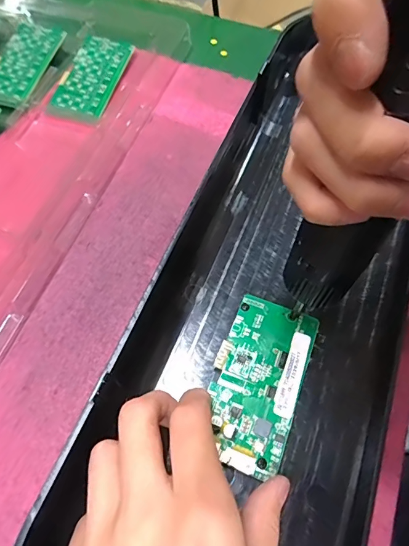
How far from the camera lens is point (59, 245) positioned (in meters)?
0.279

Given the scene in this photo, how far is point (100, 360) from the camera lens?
243 millimetres

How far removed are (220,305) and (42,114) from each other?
0.226m

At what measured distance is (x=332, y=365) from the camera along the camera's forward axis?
240 millimetres

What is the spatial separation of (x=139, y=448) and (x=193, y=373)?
0.072 meters

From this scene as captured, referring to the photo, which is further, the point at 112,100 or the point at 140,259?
the point at 112,100

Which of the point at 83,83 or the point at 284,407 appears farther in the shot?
the point at 83,83

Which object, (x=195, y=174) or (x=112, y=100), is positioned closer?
(x=195, y=174)

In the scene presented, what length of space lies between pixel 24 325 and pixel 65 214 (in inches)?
3.32

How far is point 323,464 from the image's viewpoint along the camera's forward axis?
0.215 m

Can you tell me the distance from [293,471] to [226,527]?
8.4 cm

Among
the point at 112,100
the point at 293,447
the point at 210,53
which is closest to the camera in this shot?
the point at 293,447

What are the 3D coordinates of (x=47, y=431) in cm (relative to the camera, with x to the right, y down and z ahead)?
(-8.5, 8.6, 22.3)

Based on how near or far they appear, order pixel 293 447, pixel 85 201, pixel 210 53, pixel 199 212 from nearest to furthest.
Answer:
1. pixel 293 447
2. pixel 199 212
3. pixel 85 201
4. pixel 210 53

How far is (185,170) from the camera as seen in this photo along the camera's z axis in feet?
1.034

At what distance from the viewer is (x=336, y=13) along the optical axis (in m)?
0.101

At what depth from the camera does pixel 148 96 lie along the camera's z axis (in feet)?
1.156

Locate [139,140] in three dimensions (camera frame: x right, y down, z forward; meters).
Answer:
(-0.052, -0.105, 0.327)

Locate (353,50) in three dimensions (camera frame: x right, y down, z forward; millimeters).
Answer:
(37, -56, 103)

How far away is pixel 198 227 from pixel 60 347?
0.114 m

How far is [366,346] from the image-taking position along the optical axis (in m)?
0.239

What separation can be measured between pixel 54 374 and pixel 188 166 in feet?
0.587

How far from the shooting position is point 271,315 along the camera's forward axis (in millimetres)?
248
